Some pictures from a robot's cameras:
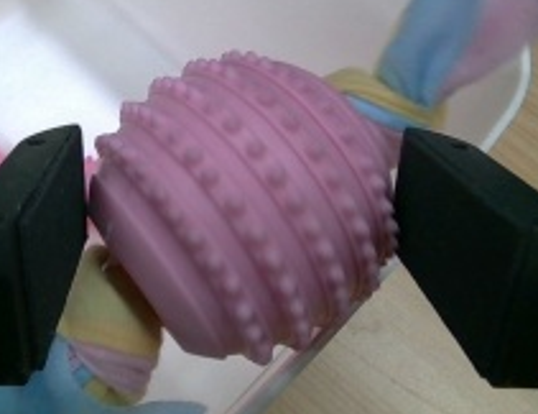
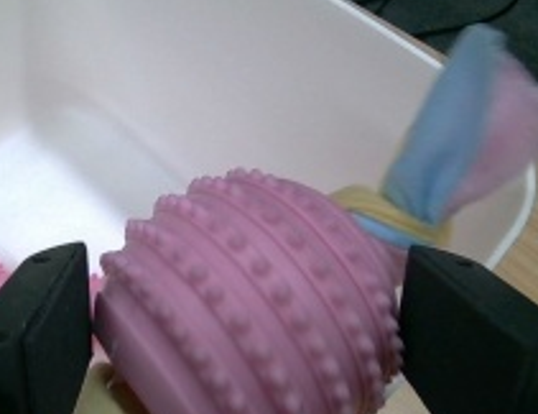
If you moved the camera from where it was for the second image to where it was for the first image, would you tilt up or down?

Down.

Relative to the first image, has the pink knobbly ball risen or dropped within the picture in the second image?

Dropped.

